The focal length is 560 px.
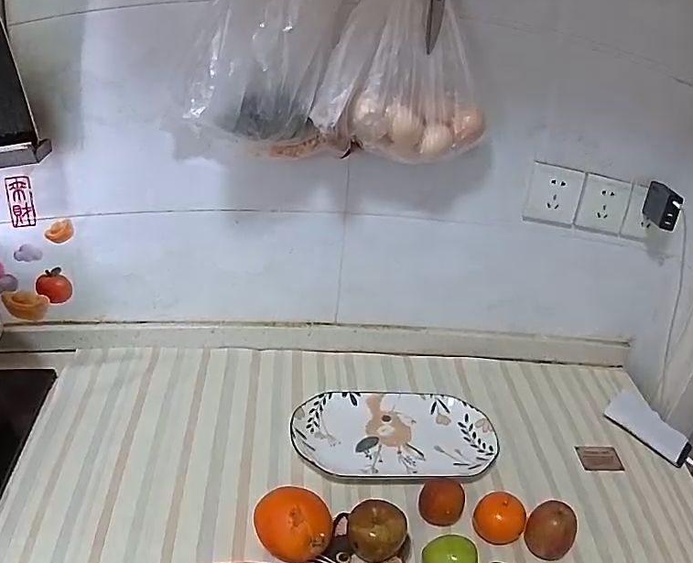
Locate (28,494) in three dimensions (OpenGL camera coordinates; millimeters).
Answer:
(-383, -243, -562)

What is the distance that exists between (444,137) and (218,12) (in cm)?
29.5

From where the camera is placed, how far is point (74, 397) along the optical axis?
2.396 ft

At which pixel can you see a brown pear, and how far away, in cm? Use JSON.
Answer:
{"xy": [378, 529], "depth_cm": 52.9}

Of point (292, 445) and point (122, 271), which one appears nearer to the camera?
point (292, 445)

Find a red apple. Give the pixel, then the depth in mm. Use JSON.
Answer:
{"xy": [549, 529], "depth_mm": 553}

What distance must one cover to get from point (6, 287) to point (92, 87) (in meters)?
0.358

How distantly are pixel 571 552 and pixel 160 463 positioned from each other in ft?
1.708

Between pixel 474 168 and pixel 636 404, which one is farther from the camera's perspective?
pixel 636 404

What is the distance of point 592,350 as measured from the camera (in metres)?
0.938

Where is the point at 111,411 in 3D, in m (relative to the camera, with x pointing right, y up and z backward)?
(-0.324, -0.171, -0.710)

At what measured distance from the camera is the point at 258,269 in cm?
82.1

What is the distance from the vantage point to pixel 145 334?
0.840m

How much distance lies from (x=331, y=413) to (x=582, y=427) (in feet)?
1.278

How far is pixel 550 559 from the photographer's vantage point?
563 mm

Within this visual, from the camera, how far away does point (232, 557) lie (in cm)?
52.8

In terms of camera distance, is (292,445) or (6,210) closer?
(292,445)

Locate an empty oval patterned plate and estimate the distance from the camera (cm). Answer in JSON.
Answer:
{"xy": [474, 456], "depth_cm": 69.4}

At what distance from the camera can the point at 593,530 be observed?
611 millimetres

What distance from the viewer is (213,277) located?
0.818m
